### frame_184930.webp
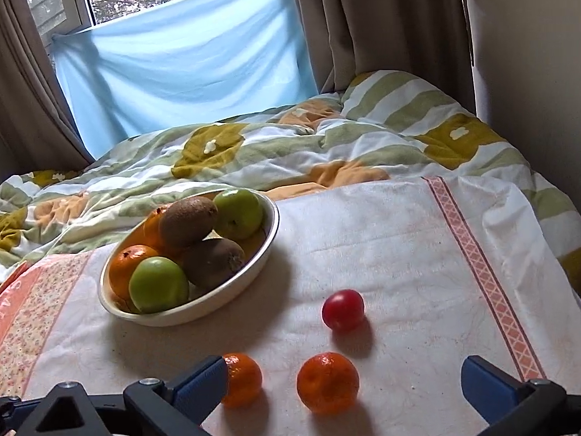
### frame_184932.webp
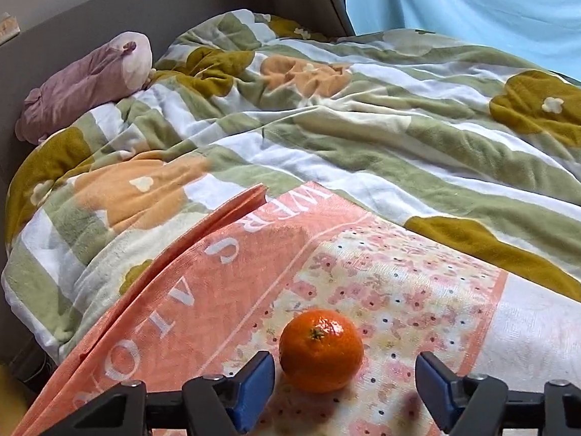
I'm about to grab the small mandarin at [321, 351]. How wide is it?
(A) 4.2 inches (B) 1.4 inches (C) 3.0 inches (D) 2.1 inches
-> (B) 1.4 inches
